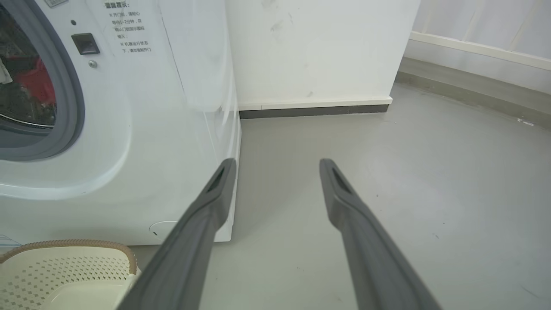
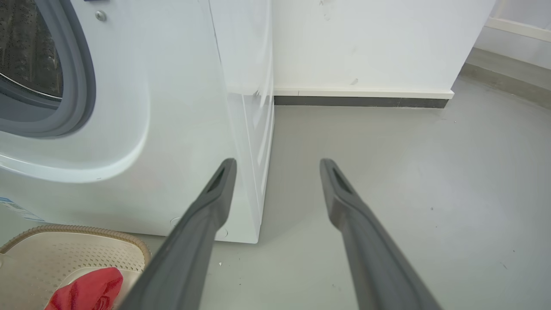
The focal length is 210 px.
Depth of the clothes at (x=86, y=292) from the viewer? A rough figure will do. about 36 centimetres
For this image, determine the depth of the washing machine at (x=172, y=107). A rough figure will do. about 22 centimetres
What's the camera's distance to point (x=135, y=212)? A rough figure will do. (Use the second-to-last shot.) about 41 centimetres
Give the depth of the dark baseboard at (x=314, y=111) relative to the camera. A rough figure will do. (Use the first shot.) about 96 centimetres
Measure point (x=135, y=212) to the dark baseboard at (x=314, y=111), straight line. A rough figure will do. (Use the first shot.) about 77 centimetres
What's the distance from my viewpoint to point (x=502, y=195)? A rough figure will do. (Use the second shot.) about 55 centimetres
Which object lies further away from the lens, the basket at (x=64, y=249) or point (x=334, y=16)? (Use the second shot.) point (x=334, y=16)
